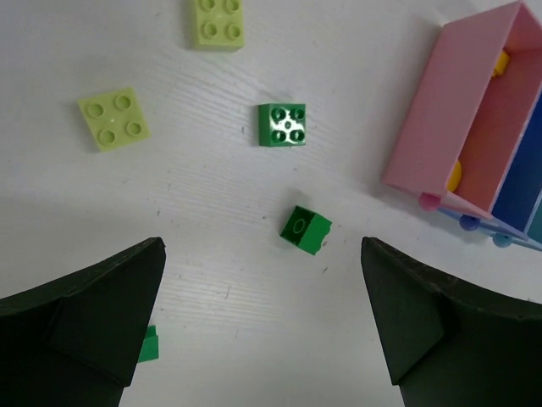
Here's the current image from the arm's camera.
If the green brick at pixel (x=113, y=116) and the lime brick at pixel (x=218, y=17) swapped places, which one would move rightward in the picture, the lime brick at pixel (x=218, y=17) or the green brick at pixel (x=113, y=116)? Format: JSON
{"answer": "the green brick"}
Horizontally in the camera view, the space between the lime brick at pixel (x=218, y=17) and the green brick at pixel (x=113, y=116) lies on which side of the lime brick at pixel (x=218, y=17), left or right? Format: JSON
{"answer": "left"}
